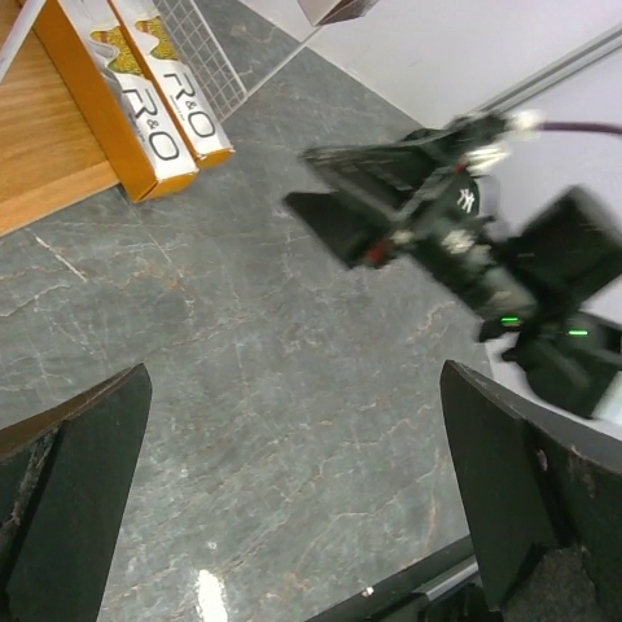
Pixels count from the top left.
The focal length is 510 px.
**Question:** how far is the hand from the box seen at (141,22) at the finger tips
Measure in cm.
**Answer:** It measures 40.8 cm.

